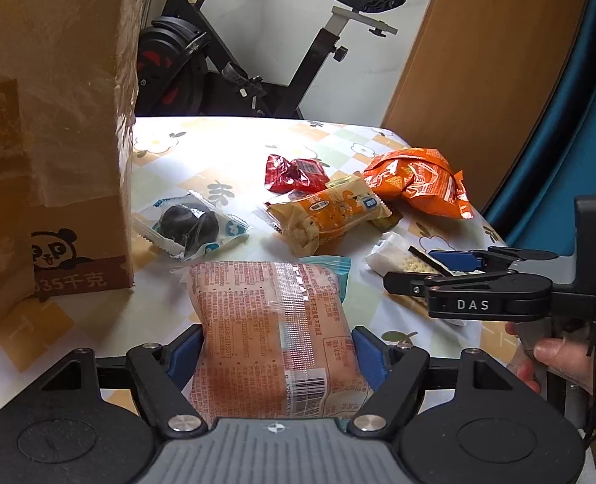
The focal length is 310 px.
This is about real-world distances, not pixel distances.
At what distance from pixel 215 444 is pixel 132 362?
0.045 m

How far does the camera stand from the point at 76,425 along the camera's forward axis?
4.7 centimetres

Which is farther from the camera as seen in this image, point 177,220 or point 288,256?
point 288,256

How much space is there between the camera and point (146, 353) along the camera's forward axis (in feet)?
0.289

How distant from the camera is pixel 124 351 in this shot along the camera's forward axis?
170 mm

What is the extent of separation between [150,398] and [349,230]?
27.4 centimetres

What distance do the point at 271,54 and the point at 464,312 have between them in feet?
4.337

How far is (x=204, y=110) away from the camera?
1132mm

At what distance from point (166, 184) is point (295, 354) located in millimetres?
240

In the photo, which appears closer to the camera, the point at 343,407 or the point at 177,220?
the point at 343,407

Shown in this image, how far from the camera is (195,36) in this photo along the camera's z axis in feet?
3.016

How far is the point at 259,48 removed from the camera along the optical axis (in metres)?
1.167

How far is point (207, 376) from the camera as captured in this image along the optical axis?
122mm

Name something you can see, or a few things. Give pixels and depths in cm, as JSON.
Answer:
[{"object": "pink pack", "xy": [271, 333], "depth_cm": 13.5}, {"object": "box", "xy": [31, 140], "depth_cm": 10.0}]

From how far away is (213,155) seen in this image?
0.360 meters

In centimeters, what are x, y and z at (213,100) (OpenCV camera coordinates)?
(-31.4, -54.0, 108.4)

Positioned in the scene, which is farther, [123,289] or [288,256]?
[288,256]

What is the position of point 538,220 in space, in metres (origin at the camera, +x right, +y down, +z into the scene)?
(0.432, -0.044, 0.443)
